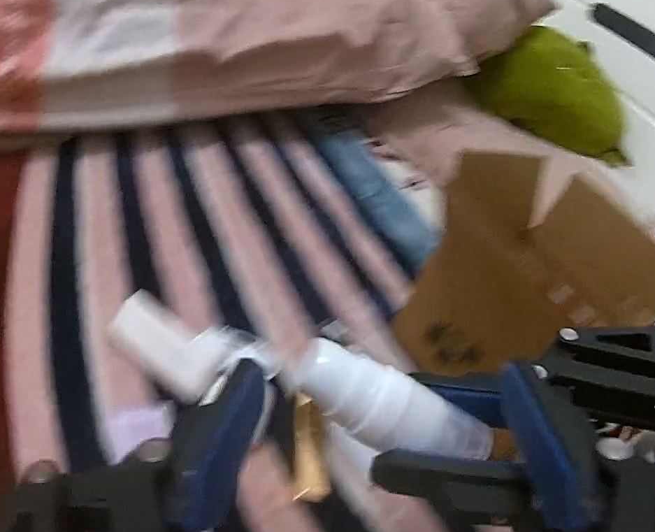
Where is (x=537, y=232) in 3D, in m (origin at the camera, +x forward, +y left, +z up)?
(0.379, -0.202, 0.032)

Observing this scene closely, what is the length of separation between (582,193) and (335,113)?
0.461m

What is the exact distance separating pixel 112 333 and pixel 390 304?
24.9cm

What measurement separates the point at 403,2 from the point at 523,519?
65.0 cm

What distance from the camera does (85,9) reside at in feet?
1.199

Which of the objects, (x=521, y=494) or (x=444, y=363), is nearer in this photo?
(x=521, y=494)

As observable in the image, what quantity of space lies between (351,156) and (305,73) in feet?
0.461

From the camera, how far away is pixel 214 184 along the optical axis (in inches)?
18.02

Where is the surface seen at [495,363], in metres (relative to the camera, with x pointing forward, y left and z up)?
(0.279, -0.116, -0.070)

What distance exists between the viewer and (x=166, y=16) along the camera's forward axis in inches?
16.41

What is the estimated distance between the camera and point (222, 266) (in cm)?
37.2

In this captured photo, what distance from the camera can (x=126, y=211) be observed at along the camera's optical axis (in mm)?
381

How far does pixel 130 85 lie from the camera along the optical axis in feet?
1.363

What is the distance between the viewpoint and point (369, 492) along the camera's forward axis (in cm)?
25.7

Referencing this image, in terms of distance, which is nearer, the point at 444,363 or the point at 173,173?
the point at 444,363

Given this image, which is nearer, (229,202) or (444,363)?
(444,363)

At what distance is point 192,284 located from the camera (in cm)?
34.5

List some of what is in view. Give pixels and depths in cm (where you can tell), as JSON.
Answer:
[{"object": "gold box", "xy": [310, 443], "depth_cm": 26.1}, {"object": "green plush", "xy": [554, 101], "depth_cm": 63.8}, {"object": "lilac box", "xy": [135, 422], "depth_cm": 21.9}, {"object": "bottle", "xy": [386, 398]}, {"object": "open cardboard box", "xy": [526, 268], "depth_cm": 21.4}, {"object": "folded duvet", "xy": [177, 24], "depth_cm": 42.4}]
